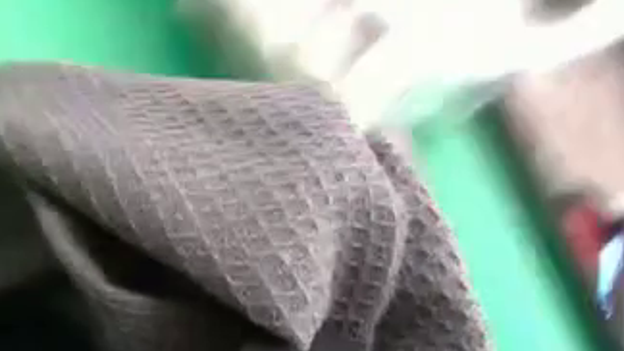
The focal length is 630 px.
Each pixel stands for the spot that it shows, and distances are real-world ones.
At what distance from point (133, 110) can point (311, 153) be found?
34 millimetres

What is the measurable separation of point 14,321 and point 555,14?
24.8 centimetres

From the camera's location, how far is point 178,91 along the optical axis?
0.122 meters

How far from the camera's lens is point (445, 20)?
27.7 centimetres

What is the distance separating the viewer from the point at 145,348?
0.343 feet

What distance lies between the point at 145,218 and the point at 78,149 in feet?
0.061

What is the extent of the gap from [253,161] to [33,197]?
40 mm

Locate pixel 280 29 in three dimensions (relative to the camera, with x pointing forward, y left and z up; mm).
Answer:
(269, 14, 60)

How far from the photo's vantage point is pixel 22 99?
11.4 cm

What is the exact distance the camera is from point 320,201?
0.107 meters

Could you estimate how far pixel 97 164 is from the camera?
0.103 meters

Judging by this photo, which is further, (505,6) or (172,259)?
(505,6)

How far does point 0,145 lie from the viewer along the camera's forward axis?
10.7cm

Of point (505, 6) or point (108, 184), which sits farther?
point (505, 6)

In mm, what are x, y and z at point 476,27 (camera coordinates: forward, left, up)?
(280, -67, 61)

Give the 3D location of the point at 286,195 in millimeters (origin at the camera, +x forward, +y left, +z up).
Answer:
(106, 5, -3)

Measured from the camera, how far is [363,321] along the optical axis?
0.110m

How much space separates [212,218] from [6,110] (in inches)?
1.82

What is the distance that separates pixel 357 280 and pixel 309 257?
0.013 meters

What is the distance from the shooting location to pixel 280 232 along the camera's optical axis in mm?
101

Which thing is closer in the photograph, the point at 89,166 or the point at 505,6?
the point at 89,166
